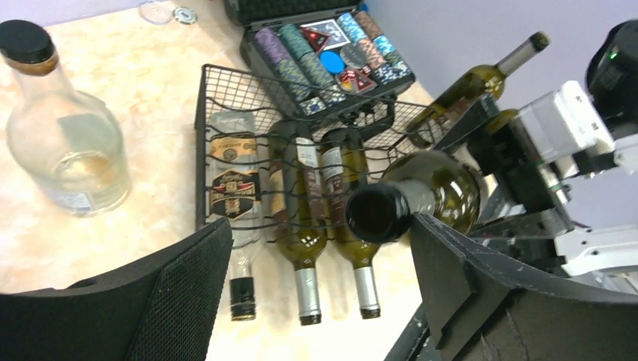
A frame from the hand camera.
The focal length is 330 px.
Is the gripper going to be short of the black bottle cap at pixel (27, 47) even after moving 2 inches in the direction it points?
(A) No
(B) Yes
B

How far forward is the labelled bottle at pixel (233, 182), measured from the fingertips along where the gripper points?
(A) 7 inches
(B) 2 inches
(C) 4 inches
A

Along the approach direction, how far is the wine bottle at pixel (298, 202) past the fingertips?
(A) 7 inches
(B) 1 inch
(C) 4 inches
(D) 2 inches
A

Left or right of the claw is the wine bottle at pixel (298, 202)?
(A) right
(B) left
B

Which way to the labelled bottle at pixel (233, 182) from the tool tip, left or right?
(A) right
(B) left
B

